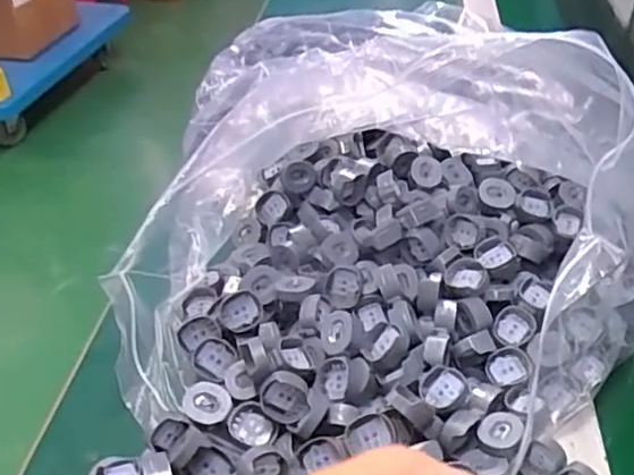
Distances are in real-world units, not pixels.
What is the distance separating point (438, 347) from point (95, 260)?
155.5 cm

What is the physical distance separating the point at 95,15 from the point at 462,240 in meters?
2.37

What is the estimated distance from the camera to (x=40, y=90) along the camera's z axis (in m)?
2.48

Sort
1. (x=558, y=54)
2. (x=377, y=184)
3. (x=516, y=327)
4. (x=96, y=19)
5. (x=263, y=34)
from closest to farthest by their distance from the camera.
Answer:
1. (x=558, y=54)
2. (x=516, y=327)
3. (x=377, y=184)
4. (x=263, y=34)
5. (x=96, y=19)

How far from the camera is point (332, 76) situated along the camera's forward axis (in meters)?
0.43

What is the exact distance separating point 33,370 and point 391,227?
50.72 inches

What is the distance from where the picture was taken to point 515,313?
461mm

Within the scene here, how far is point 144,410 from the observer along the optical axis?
459mm

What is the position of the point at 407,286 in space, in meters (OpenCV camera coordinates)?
(0.063, 0.034, 0.482)

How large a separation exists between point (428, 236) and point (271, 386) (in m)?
0.16

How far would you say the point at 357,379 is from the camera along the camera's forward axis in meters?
0.43

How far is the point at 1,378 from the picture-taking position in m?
1.53

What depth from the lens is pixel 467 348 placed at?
44.2 cm

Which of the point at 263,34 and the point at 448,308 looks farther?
the point at 263,34

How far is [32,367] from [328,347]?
129.3 cm

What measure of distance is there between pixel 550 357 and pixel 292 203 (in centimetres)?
24.2

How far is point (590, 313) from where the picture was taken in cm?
44.8

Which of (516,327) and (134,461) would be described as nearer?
(134,461)

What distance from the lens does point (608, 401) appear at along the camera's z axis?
1.733 ft

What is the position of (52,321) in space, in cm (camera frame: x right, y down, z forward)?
(-61.0, 19.7, 167.1)

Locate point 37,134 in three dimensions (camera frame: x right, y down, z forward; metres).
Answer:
(-0.854, -0.314, 2.259)

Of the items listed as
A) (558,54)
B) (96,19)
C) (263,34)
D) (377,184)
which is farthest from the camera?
(96,19)

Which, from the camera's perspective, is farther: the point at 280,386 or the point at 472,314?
the point at 472,314
